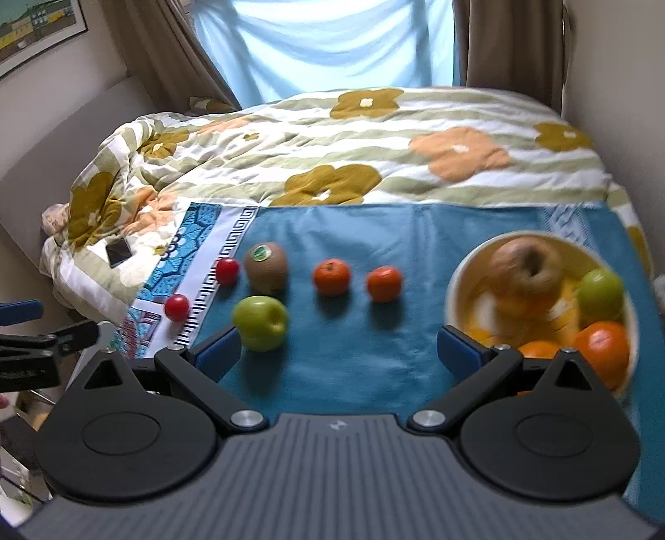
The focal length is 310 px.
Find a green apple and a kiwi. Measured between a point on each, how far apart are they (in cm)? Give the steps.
Green apple: pixel (259, 319), depth ≈ 26.3 cm
Kiwi: pixel (266, 267), depth ≈ 32.0 cm
Difference in the image plane ≈ 4.4 cm
Depth difference = 32.0 − 26.3 = 5.7 cm
Straight-line distance = √(difference in the image plane² + depth difference²) = √(4.4² + 5.7²) = 7.2 cm
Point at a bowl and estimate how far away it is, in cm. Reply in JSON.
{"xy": [472, 314], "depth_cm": 26.7}
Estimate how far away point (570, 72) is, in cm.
86.6
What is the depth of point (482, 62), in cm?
107.7
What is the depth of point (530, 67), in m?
1.016
